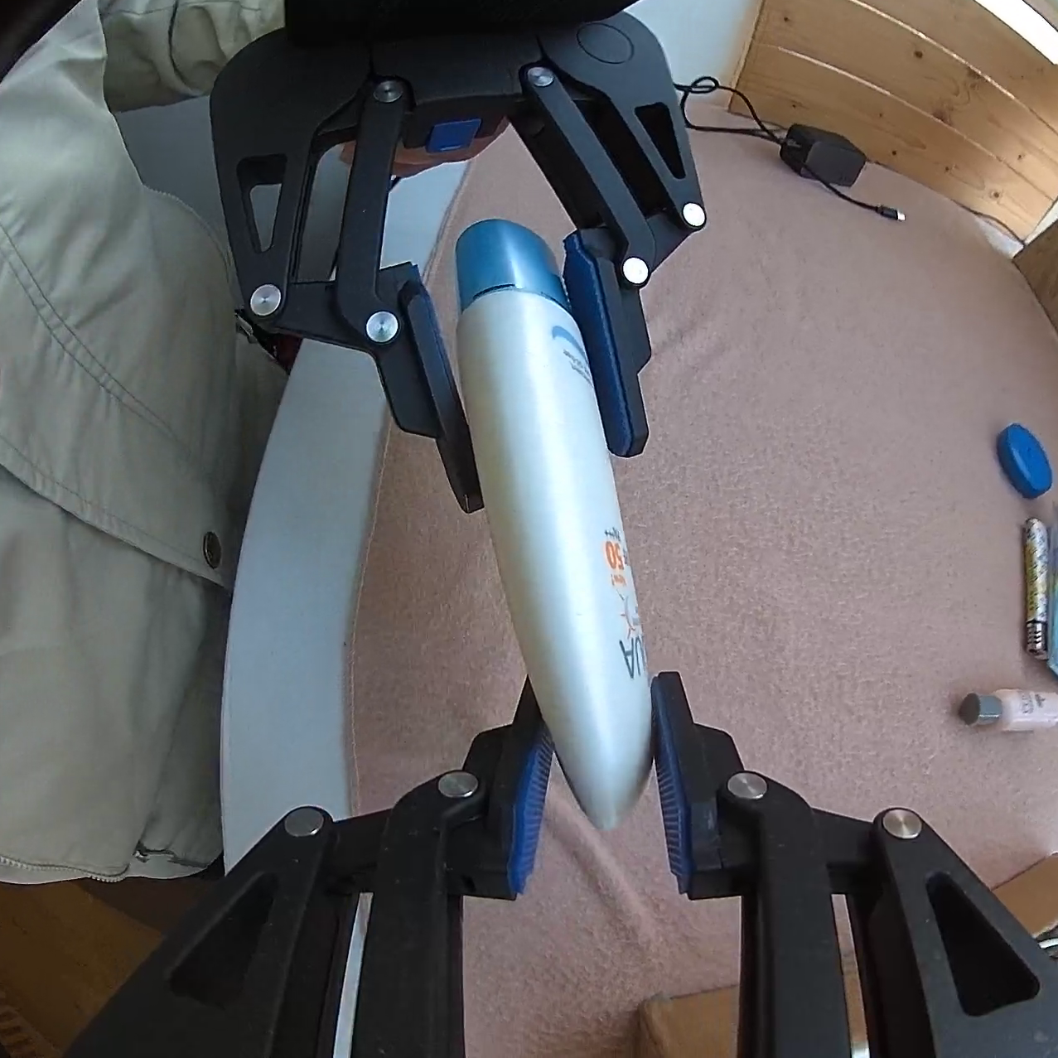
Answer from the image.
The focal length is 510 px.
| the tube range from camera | 86 millimeters |
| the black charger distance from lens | 303 millimeters |
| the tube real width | 24 millimeters |
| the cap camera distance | 87 millimeters |
